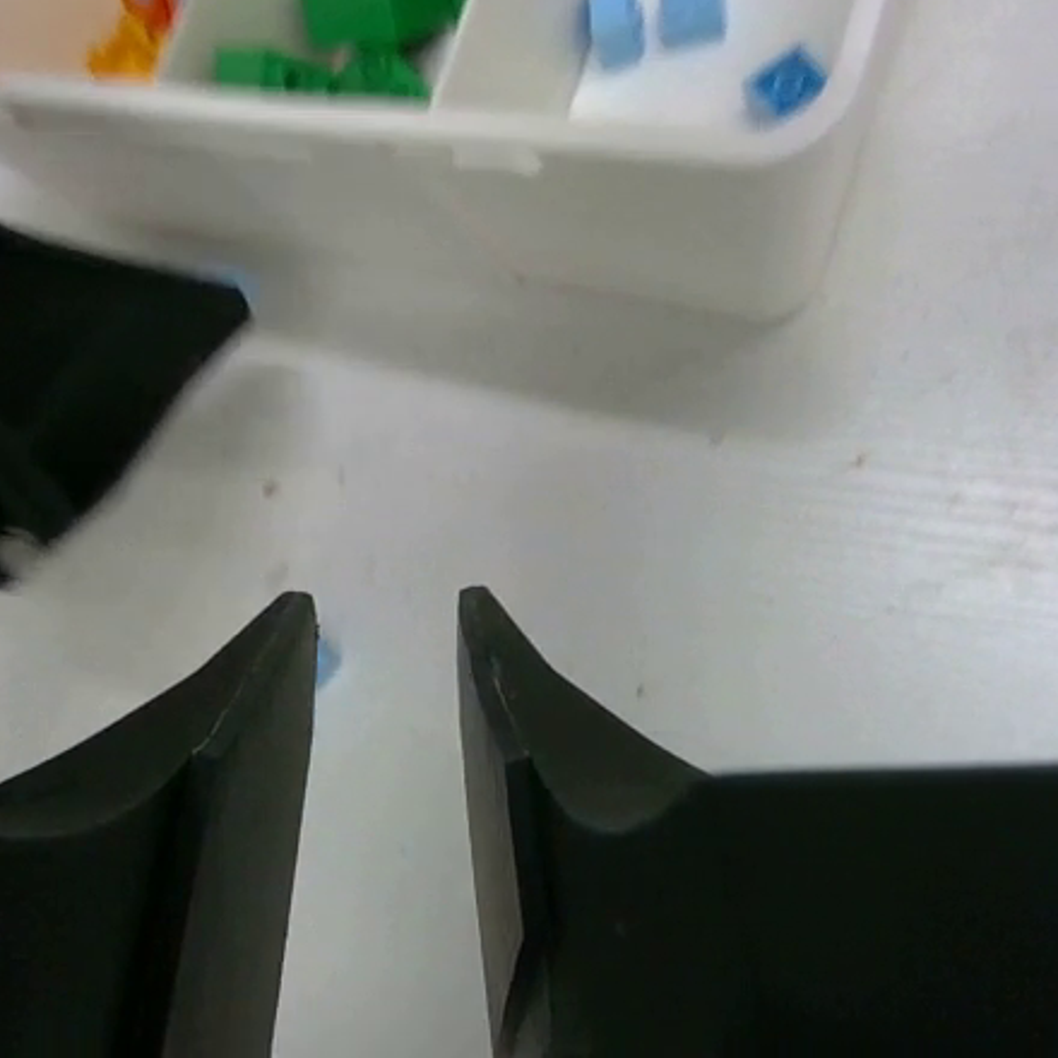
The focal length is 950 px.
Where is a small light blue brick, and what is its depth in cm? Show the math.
Position in the image: (693, 13)
Edges: (660, 6), (724, 6)
Size in pixels = 724 − 660 = 64 px
Actual size ≈ 1.6 cm
Distance = focal length × actual size ÷ size in pixels = 950 × 1.6 ÷ 64 = 23.8 cm
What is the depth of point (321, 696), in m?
0.26
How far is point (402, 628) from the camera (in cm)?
25.7
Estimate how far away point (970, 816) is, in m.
0.03
